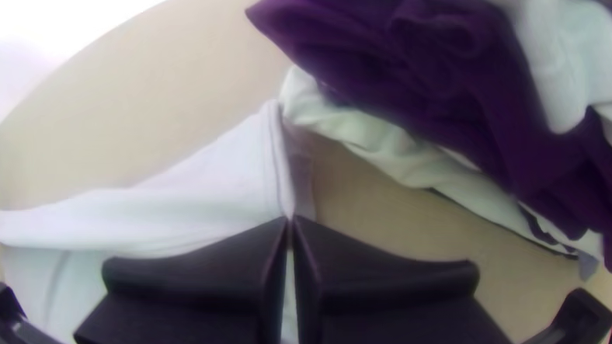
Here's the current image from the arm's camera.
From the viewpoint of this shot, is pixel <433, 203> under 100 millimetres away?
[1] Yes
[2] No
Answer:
[2] No
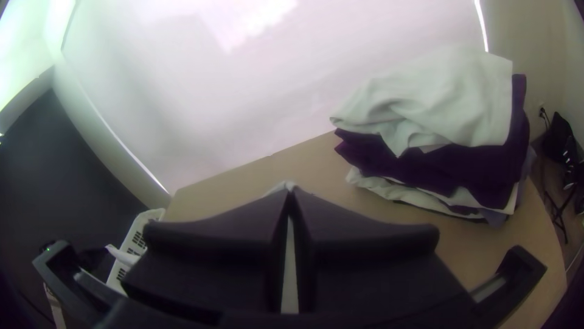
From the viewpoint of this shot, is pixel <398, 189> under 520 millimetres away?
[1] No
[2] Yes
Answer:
[2] Yes
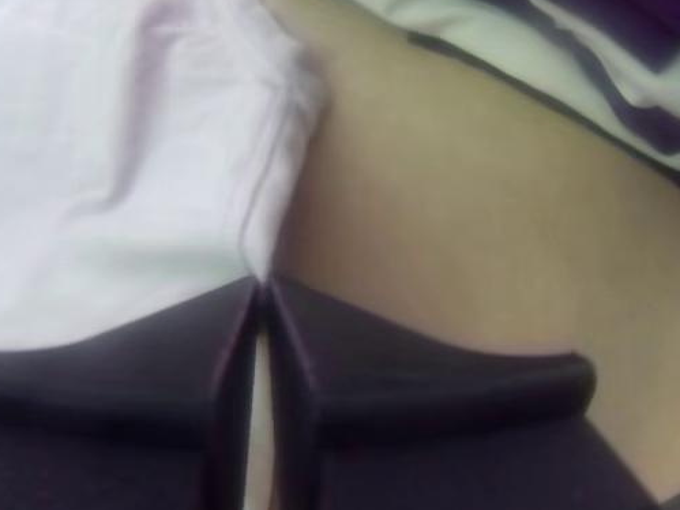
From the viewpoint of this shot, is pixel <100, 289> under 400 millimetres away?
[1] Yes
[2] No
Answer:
[1] Yes
